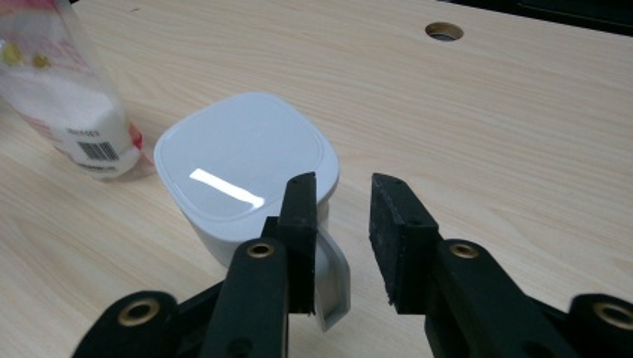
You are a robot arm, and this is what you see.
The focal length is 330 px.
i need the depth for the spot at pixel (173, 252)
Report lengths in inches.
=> around 9.8in
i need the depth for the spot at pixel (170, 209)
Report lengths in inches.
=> around 10.8in
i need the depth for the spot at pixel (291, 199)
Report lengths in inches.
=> around 3.5in
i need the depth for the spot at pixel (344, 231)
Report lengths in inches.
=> around 10.0in
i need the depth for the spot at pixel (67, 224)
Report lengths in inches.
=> around 10.6in
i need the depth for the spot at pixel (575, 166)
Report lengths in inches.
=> around 11.3in
